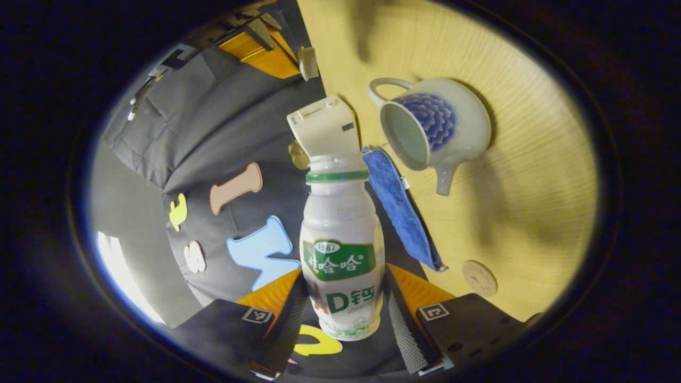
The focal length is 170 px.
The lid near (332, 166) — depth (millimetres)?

98 mm.

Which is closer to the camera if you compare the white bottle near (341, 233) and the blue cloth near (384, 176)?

The white bottle.

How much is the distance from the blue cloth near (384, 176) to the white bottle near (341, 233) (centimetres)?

32.6 cm.

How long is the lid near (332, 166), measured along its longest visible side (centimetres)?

3.5 cm.

